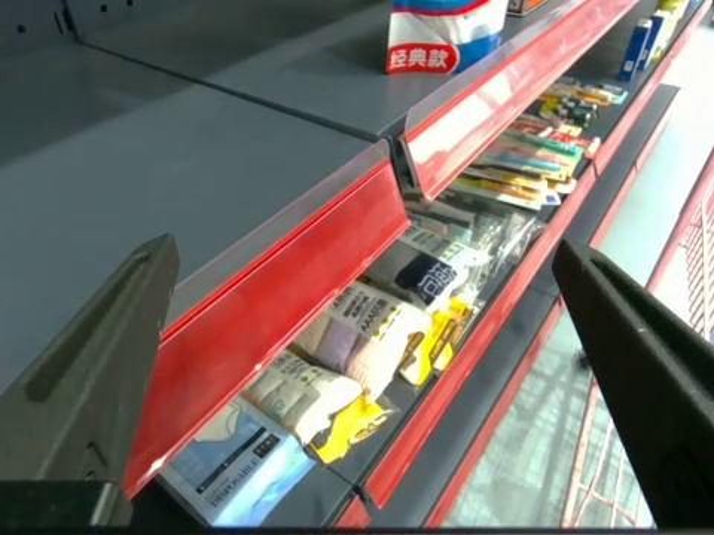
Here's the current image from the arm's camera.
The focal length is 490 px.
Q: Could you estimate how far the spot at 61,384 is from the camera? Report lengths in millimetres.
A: That's 80 mm.
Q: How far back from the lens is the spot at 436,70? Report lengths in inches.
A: About 12.7 in.
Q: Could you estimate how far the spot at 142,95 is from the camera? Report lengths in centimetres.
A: I'd estimate 31.0 cm.
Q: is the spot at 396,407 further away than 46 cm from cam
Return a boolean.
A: true
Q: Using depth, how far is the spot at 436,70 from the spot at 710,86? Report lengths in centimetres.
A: 291.8 cm or so.
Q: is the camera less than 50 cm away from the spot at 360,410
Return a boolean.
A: false
